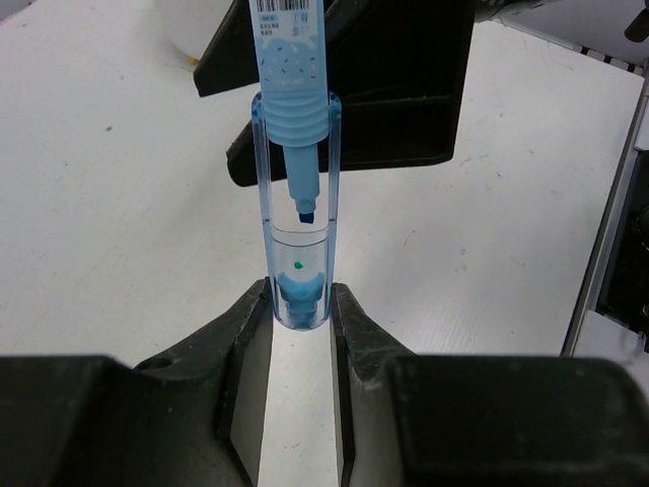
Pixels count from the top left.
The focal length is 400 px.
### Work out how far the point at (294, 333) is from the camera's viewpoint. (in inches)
13.0 in.

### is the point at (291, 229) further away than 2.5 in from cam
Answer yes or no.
Yes.

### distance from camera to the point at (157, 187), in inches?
15.2 in.

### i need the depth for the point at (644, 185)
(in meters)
0.399 m.

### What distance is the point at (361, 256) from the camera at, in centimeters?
36.2 cm.

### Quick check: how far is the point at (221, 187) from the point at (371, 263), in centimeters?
16.3 cm.

